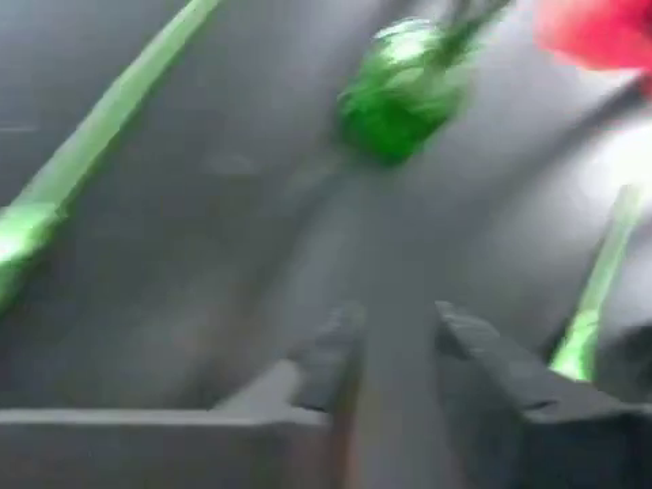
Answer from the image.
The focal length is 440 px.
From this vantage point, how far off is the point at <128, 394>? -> Around 187 millimeters.
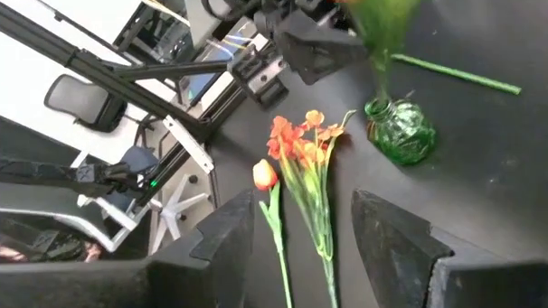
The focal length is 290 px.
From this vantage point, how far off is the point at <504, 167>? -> Around 265 millimeters.
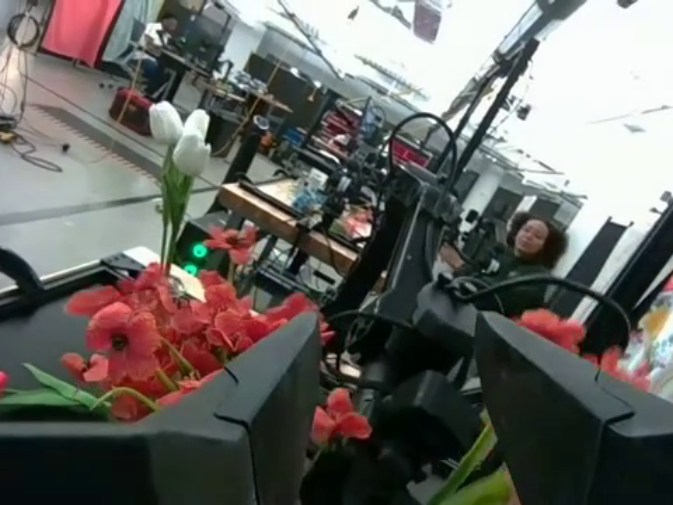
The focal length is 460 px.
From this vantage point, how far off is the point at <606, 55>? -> Around 4030 millimeters.
